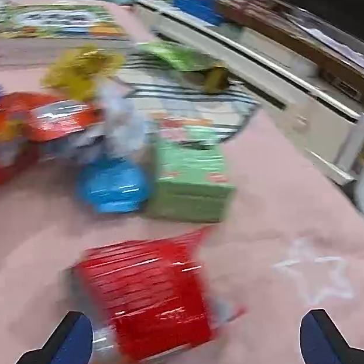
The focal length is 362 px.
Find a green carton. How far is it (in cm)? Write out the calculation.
Position in the image: (190, 183)
Opposite edges: (153, 169), (228, 178)
Size in pixels = √((228 - 153)² + (178 - 169)²) = 76 px
Actual size ≈ 4.8 cm
Distance from the camera = focal length · actual size / size in pixels = 362 · 4.8 / 76 = 22.9 cm
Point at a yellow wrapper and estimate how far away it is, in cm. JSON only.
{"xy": [82, 69], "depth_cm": 27.8}
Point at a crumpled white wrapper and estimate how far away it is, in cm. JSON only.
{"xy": [123, 119], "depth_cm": 20.7}
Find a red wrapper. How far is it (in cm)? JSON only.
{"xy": [152, 300], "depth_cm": 13.6}
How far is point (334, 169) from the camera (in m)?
1.164
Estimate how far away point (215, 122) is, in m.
0.346
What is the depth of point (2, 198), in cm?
20.7
